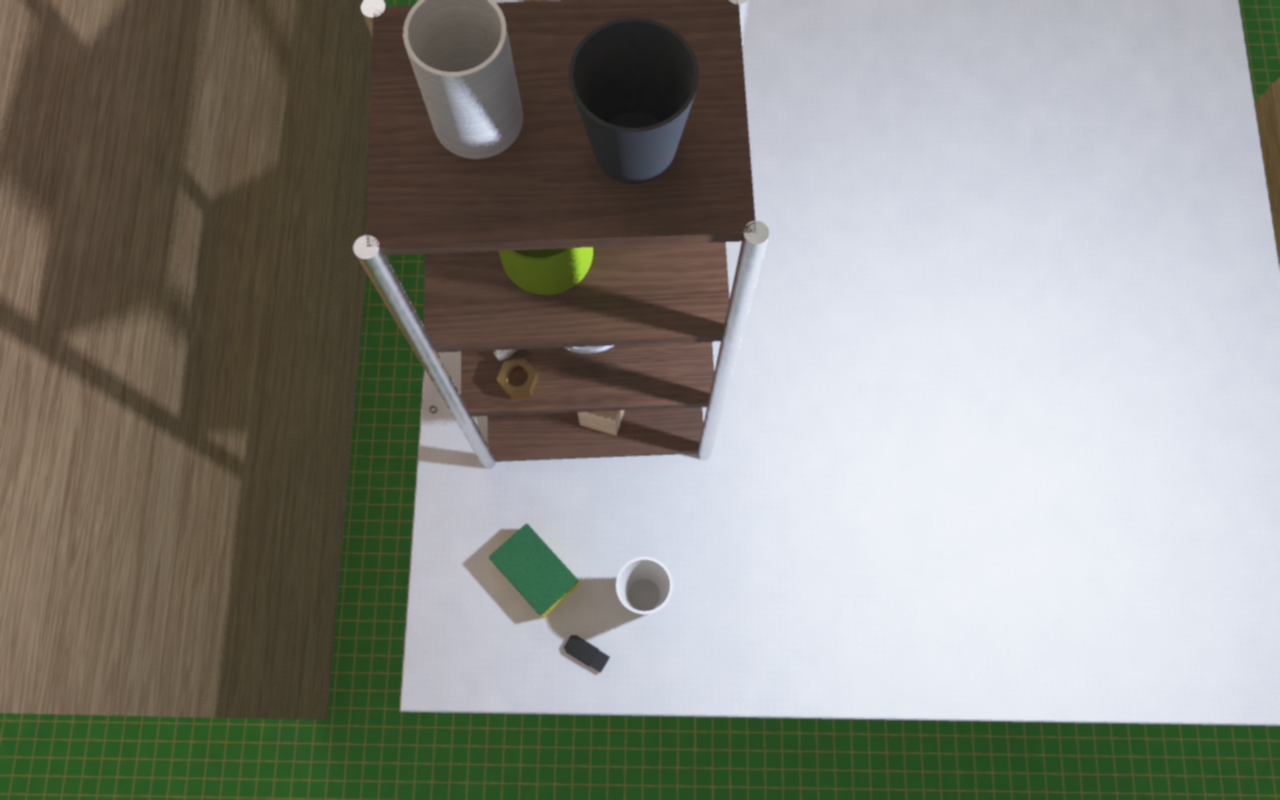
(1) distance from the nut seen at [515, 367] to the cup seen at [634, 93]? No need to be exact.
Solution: 0.5 metres
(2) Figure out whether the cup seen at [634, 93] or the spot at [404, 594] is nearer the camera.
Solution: the cup seen at [634, 93]
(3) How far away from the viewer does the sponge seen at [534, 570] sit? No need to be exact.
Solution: 1.4 metres
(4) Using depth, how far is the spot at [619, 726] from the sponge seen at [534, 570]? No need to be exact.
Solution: 1.0 metres
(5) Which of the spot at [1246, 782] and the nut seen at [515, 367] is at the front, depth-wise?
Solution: the nut seen at [515, 367]
